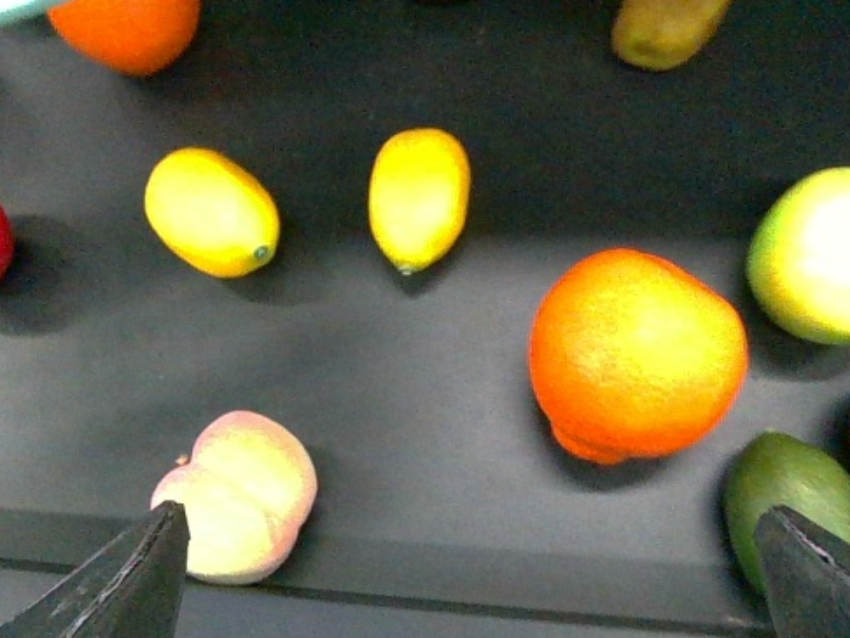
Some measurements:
- fingertip-to-lemon distance: 310 millimeters
